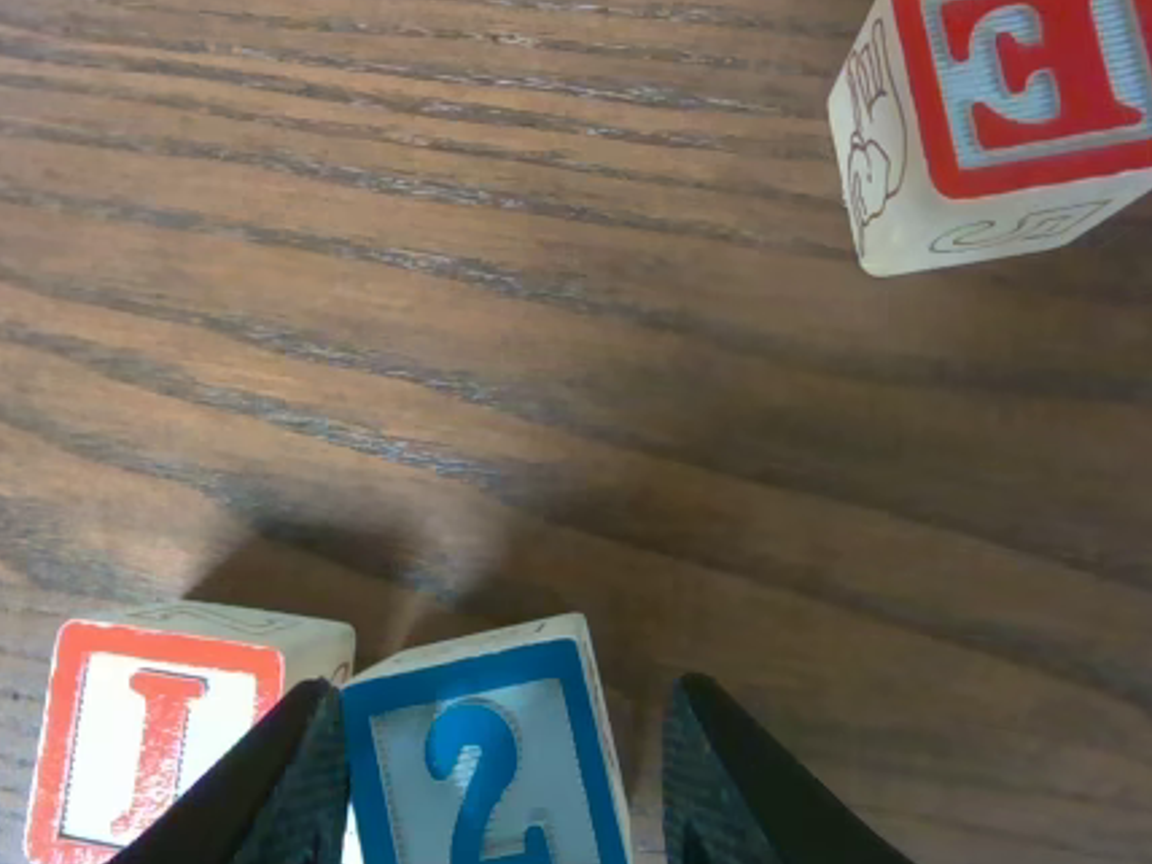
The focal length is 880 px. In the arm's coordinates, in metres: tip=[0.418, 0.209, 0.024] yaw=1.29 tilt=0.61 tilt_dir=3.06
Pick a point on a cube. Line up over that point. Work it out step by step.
Cube: at (485, 768)
Spot straight below the gripper: (490, 747)
Gap right in the picture ≈ 0.000 m
Gap up in the picture ≈ -0.002 m
Picture right, in the arm's axes = (cos(yaw), sin(yaw)) = (cos(1.29), sin(1.29)) = (0.277, 0.961)
Picture up, in the arm's axes = (-sin(yaw), cos(yaw)) = (-0.961, 0.277)
Move = gap right * picture right + gap up * picture up = 0.000 * (0.277, 0.961) + (-0.002) * (-0.961, 0.277) = (0.002, -0.001) m
New position = tip + move = (0.418, 0.209) + (0.002, -0.001) = (0.420, 0.208) m
Length of the move = sqrt(0.002^2 + (-0.001)^2) = 0.002 m
Lined up to begin with (within 0.02 m)? 0.002 < 0.02, so yes
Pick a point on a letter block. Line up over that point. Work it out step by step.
Letter block: at (173, 671)
Spot straight below the gripper: (490, 747)
Gap right in the picture ≈ -0.038 m
Gap up in the picture ≈ 0.007 m
Picture right, in the arm's axes = (cos(yaw), sin(yaw)) = (cos(1.29), sin(1.29)) = (0.277, 0.961)
Picture up, in the arm's axes = (-sin(yaw), cos(yaw)) = (-0.961, 0.277)
Move = gap right * picture right + gap up * picture up = -0.038 * (0.277, 0.961) + 0.007 * (-0.961, 0.277) = (-0.017, -0.035) m
New position = tip + move = (0.418, 0.209) + (-0.017, -0.035) = (0.401, 0.174) m
Length of the move = sqrt((-0.017)^2 + (-0.035)^2) = 0.039 m
Lined up to begin with (within 0.02 m)? 0.039 >= 0.02, so no
